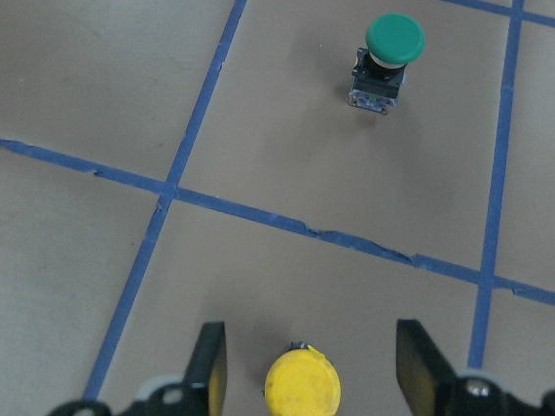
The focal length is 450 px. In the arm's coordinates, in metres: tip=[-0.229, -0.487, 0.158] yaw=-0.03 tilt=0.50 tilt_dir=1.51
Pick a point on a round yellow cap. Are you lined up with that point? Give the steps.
Round yellow cap: at (301, 379)
Going straight down, the gripper lands at: (298, 352)
Offset right in the picture ≈ 0.001 m
Offset up in the picture ≈ -0.013 m
Picture right, in the arm's axes = (cos(yaw), sin(yaw)) = (cos(-0.03), sin(-0.03)) = (1.000, -0.030)
Picture up, in the arm's axes = (-sin(yaw), cos(yaw)) = (0.030, 1.000)
Move = offset right * picture right + offset up * picture up = 0.001 * (1.000, -0.030) + (-0.013) * (0.030, 1.000) = (0.001, -0.013) m
New position = tip + move = (-0.229, -0.487) + (0.001, -0.013) = (-0.228, -0.500) m
Length of the move = sqrt(0.001^2 + (-0.013)^2) = 0.013 m
Lined up (within 0.02 m)? 0.013 < 0.02, so yes
